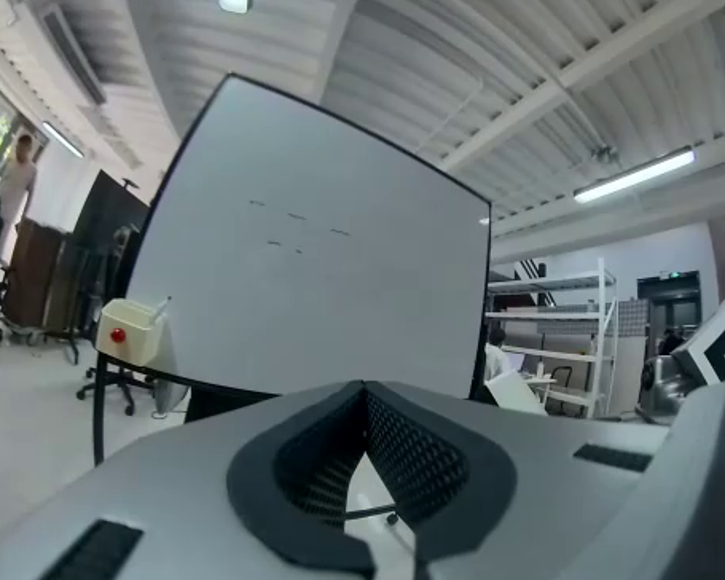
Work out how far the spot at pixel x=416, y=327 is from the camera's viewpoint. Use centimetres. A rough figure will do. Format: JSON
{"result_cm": 79}
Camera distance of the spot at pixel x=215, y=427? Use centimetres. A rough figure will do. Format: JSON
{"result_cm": 7}
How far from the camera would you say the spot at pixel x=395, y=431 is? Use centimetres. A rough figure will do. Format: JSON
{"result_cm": 8}
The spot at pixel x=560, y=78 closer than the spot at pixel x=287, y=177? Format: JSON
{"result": false}
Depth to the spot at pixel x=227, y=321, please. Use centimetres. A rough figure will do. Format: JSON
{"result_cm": 55}
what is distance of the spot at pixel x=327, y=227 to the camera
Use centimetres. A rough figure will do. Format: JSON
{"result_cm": 67}
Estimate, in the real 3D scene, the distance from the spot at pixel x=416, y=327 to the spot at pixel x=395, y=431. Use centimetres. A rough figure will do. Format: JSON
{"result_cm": 73}
